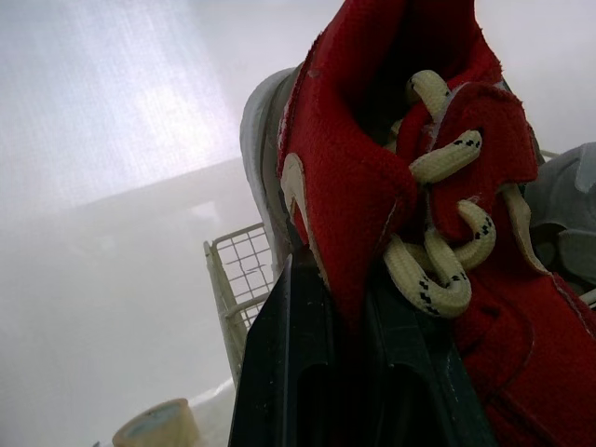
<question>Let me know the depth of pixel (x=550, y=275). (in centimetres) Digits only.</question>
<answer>8.6</answer>
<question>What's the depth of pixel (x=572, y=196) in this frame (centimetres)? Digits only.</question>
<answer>18.0</answer>
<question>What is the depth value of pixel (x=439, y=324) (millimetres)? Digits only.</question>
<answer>65</answer>
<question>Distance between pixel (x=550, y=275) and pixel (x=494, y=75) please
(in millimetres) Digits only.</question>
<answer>48</answer>
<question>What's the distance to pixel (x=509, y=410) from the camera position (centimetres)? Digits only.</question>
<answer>6.9</answer>
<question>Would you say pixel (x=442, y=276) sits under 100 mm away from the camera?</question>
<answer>Yes.</answer>
